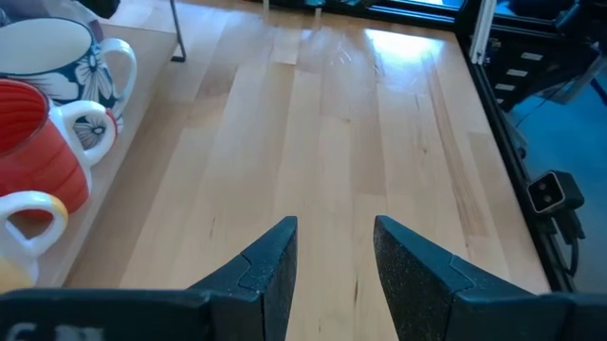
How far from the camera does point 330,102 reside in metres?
0.49

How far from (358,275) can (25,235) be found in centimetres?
31.1

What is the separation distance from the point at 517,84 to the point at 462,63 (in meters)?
0.25

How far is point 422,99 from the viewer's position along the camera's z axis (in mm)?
521

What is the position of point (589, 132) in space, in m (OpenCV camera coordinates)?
(1.788, -0.263, 1.919)

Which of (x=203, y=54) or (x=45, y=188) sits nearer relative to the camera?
(x=45, y=188)

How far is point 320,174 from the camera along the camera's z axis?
40.7cm

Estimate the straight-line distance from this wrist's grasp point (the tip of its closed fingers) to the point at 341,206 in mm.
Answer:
277

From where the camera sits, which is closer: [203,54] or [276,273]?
[276,273]

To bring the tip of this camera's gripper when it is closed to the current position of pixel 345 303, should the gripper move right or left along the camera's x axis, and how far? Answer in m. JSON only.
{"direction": "right", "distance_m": 0.031}

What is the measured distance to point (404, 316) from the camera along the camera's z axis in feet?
0.27

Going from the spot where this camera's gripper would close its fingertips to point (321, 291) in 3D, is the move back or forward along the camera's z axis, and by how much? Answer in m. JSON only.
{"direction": "forward", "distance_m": 0.212}

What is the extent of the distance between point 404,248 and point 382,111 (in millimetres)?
440

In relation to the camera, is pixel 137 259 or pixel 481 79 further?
pixel 481 79

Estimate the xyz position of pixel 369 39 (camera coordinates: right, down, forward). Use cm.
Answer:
(12.5, -26.7, 60.7)

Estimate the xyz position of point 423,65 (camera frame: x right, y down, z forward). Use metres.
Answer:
(0.222, -0.204, 0.578)

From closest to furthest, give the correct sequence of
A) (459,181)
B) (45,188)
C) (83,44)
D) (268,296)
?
(268,296)
(45,188)
(83,44)
(459,181)

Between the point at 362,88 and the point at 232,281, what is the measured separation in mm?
498

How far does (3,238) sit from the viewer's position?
19.8 centimetres

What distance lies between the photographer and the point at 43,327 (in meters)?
0.04

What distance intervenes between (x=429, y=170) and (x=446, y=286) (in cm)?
40.2

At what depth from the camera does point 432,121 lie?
1.617 ft

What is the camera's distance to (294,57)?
0.54 metres

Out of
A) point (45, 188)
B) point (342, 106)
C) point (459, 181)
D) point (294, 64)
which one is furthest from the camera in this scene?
point (294, 64)

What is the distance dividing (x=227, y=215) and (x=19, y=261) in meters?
0.18

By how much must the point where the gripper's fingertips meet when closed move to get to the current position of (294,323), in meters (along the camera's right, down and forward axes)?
(-0.022, 0.128, 0.191)

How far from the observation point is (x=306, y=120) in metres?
0.46
